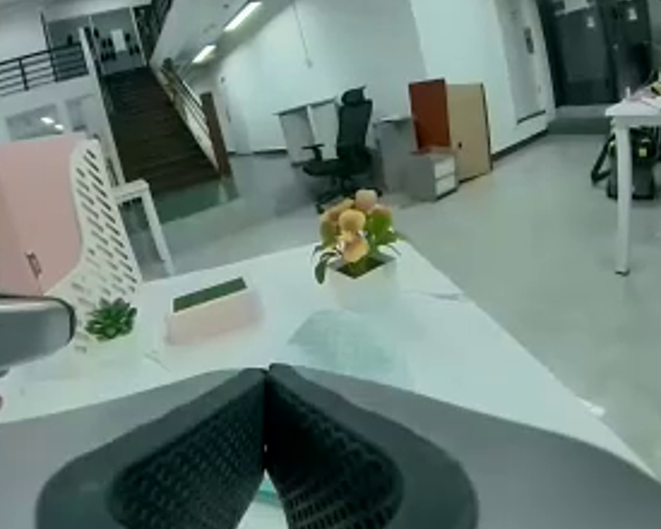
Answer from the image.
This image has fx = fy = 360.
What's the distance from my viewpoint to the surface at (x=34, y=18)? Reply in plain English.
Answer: Its depth is about 2.69 metres.
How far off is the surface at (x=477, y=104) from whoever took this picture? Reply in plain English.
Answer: It's roughly 3.19 metres from the lens.
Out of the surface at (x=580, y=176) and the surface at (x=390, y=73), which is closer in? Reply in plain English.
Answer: The surface at (x=580, y=176) is closer to the camera.
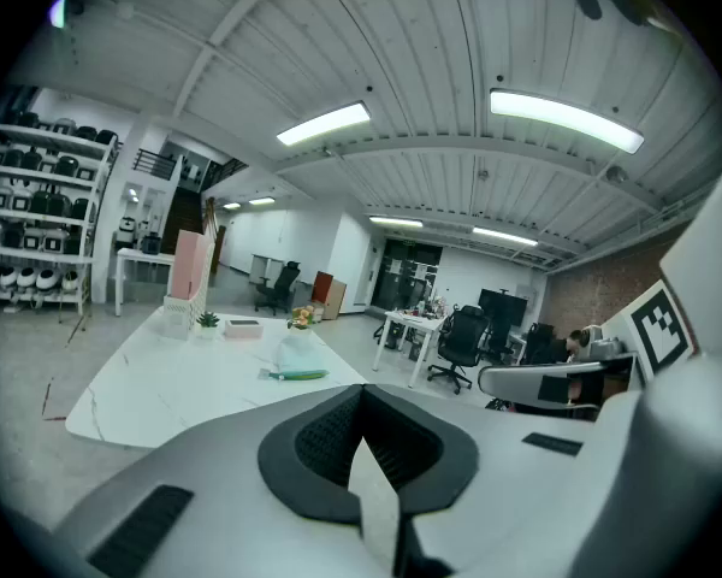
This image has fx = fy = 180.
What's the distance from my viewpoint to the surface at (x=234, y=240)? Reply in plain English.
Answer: Its depth is about 4.98 metres.
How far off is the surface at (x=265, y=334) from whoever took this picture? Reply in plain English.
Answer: It's roughly 0.67 metres from the lens.
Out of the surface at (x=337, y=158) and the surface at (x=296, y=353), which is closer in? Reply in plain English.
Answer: The surface at (x=296, y=353) is closer to the camera.
